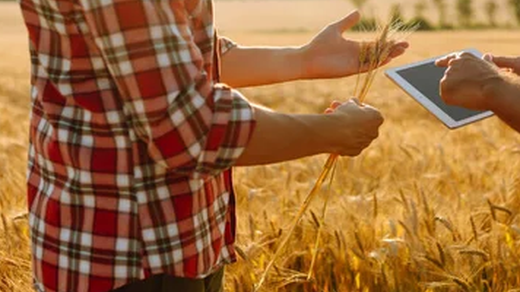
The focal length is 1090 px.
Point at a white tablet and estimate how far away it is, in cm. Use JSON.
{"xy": [430, 91], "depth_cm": 163.2}
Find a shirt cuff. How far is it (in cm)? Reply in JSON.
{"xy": [227, 132], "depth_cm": 126.7}
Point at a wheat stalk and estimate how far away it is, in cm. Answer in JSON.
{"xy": [362, 89], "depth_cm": 170.7}
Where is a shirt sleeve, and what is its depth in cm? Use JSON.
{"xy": [145, 28], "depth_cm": 121.8}
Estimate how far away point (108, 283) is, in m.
1.309
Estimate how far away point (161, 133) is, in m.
1.242
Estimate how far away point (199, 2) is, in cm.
131.5
